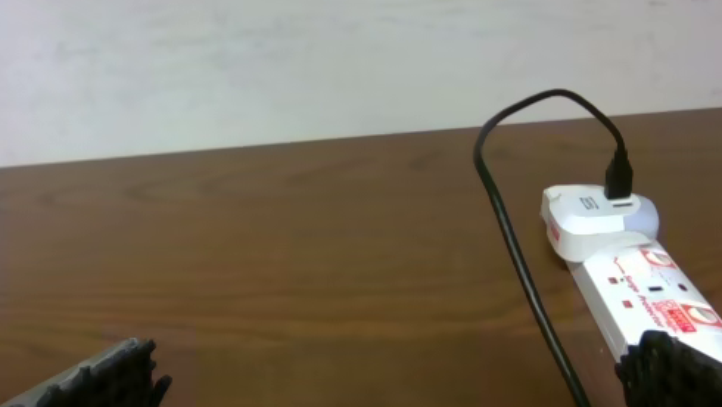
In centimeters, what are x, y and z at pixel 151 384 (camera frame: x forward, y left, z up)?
(9.3, 4.0, -3.5)

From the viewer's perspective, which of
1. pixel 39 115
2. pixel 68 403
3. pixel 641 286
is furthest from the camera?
pixel 39 115

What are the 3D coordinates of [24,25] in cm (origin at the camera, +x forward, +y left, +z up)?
(57.0, 39.2, 20.7)

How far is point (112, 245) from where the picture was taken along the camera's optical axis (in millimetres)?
480

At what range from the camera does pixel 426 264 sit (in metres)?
0.38

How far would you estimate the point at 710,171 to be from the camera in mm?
445

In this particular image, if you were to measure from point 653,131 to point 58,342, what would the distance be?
1.997 feet

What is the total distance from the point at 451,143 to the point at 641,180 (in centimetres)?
20.7

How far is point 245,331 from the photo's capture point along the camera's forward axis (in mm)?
348

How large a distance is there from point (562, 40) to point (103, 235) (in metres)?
0.55

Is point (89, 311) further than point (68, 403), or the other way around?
point (89, 311)

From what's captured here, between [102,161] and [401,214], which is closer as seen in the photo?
[401,214]

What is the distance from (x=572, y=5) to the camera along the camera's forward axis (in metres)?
0.53

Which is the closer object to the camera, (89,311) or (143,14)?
(89,311)

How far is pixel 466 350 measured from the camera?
0.30 m

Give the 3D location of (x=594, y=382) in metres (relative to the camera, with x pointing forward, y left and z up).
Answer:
(0.273, -0.137, -0.105)

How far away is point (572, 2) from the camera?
528 mm

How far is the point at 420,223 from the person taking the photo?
0.43 m

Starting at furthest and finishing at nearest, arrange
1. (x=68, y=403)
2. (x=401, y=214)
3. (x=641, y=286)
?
(x=401, y=214) → (x=641, y=286) → (x=68, y=403)

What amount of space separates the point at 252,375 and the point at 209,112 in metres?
0.40

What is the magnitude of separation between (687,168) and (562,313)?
25.1 cm

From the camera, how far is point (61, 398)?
0.242 ft

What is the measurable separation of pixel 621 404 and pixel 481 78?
414mm
